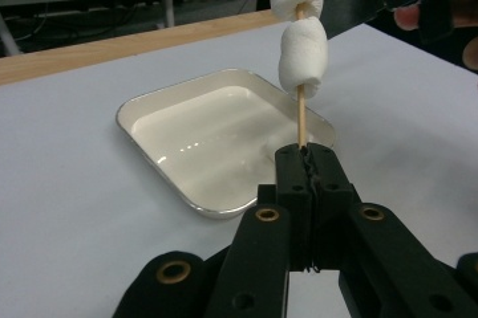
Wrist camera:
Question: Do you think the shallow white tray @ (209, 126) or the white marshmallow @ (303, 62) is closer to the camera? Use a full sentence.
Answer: Weighing the shallow white tray @ (209, 126) against the white marshmallow @ (303, 62) for camera distance, the nearer is the white marshmallow.

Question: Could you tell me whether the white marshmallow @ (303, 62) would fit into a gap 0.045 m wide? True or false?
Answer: True.

